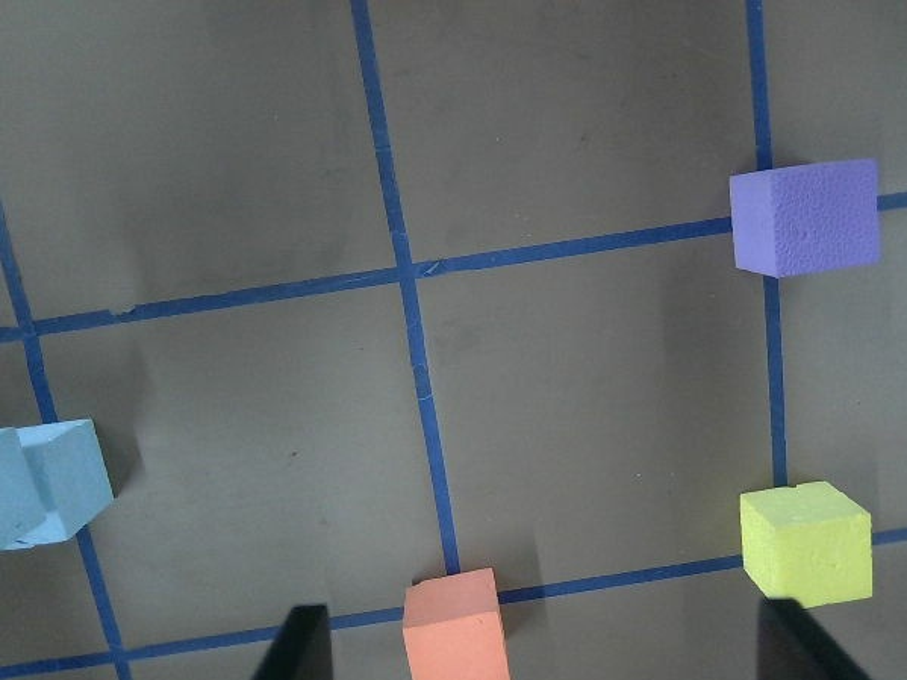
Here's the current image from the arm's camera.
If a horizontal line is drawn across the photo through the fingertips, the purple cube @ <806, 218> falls above it.
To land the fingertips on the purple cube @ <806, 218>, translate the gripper 165 mm right, 112 mm up and 247 mm forward.
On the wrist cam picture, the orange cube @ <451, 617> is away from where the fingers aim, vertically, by 132 mm down.
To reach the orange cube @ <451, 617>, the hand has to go left.
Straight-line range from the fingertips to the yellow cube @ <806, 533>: 338 mm.
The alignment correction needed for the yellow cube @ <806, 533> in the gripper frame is 185 mm right and 79 mm down.
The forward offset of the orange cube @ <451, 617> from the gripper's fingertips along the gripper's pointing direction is 268 mm.
